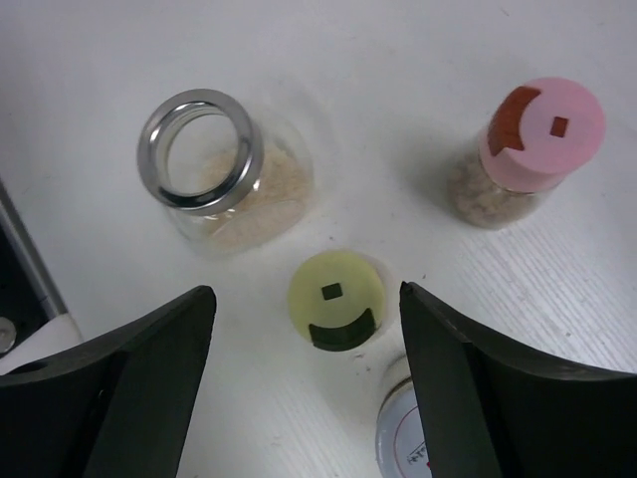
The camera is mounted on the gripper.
I'm trying to figure out if point [441, 253] or the yellow-green cap at [337, 300] is closer to the camera. Which? yellow-green cap at [337, 300]
What's the length of the vector from the yellow-green cap at [337, 300] to point [6, 124], in cm? Just the number. 37.6
whether the silver cap at [246, 177] is farther from the viewer than point [309, 350]
True or false? False.
